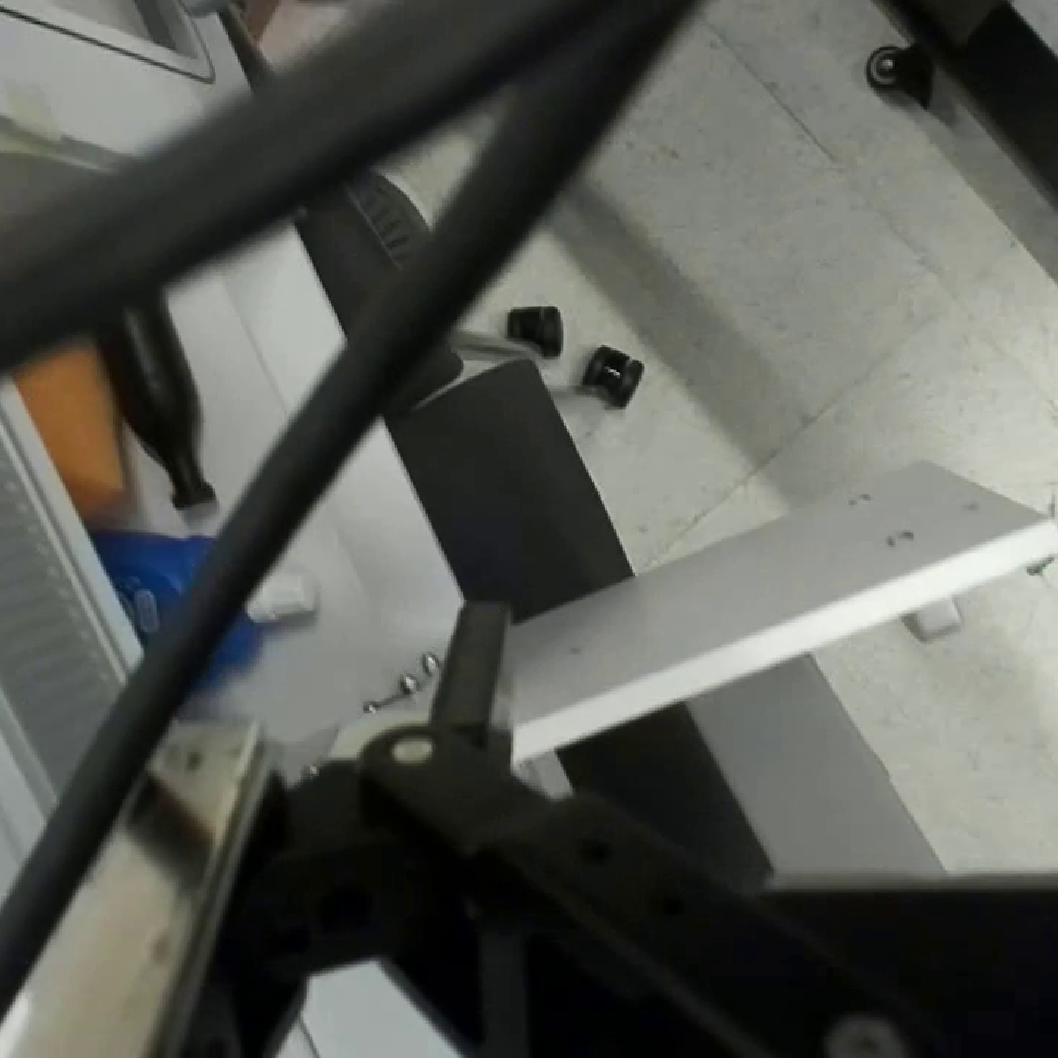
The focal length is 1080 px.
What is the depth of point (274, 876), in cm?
10.7
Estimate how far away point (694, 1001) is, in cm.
7.3
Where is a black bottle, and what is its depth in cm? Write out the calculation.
Location: (141, 350)
Opposite edges: (125, 419), (196, 394)
Size in pixels = sqrt((196 - 125)^2 + (419 - 394)^2) = 75 px
True size: about 3.0 cm
Depth = focal length * true size / size in pixels = 1080 * 3.0 / 75 = 43.2 cm
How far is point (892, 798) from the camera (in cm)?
44.5
